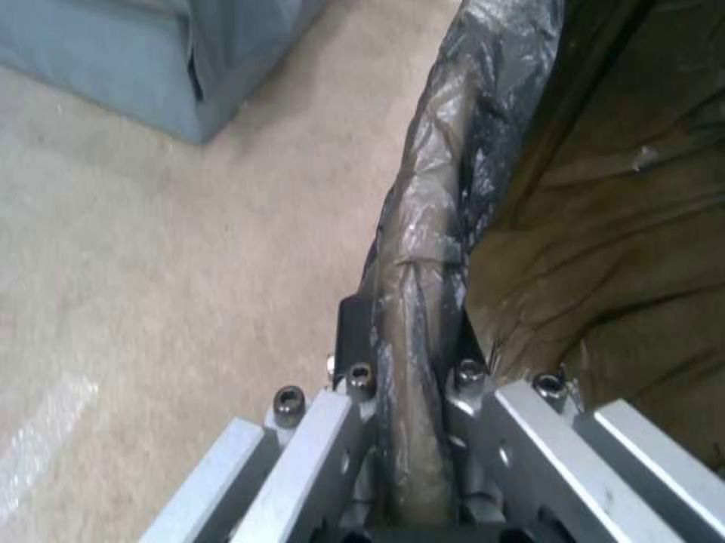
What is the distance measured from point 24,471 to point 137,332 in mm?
134

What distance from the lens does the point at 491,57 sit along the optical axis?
149 mm

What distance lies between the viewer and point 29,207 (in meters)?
0.507

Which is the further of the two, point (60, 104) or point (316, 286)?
point (60, 104)

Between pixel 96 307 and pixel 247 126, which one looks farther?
pixel 247 126

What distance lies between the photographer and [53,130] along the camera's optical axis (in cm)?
59.0

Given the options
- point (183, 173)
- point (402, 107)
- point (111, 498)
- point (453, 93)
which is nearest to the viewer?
point (453, 93)

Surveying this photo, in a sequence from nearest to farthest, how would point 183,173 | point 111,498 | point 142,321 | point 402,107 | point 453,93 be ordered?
point 453,93 → point 111,498 → point 142,321 → point 183,173 → point 402,107

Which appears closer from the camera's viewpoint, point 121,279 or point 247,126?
point 121,279

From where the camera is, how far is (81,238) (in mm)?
491

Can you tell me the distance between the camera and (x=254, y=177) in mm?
595

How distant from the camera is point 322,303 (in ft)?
1.596

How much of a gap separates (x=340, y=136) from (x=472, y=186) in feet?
1.833

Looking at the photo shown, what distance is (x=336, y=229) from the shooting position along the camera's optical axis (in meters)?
0.557

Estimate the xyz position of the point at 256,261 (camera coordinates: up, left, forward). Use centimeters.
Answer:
(1.6, 14.0, 50.9)

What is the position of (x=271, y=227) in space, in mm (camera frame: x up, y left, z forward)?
(54, 128, 545)

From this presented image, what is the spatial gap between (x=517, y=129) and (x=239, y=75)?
598mm

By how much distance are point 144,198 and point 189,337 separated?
20.7cm

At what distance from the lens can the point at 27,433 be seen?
36.7cm

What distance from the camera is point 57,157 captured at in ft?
1.840

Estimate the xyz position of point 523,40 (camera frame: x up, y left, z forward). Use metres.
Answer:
(0.074, -0.069, 0.152)

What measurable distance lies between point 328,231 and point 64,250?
347 millimetres

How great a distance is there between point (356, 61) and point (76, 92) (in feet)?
1.744
